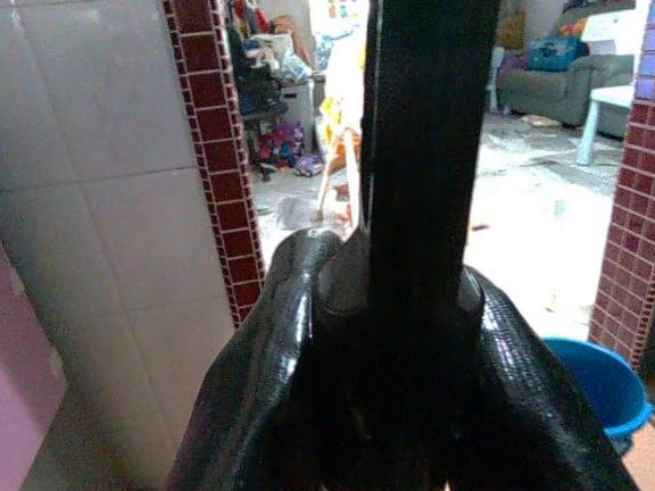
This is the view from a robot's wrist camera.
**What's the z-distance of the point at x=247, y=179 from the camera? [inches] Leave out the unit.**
30.3

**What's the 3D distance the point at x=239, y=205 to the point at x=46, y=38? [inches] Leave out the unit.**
13.7

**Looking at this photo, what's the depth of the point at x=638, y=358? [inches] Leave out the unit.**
44.1

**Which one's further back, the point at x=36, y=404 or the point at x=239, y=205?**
point at x=239, y=205

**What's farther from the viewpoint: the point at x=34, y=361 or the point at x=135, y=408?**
point at x=135, y=408

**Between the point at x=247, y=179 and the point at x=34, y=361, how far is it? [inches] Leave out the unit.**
16.0

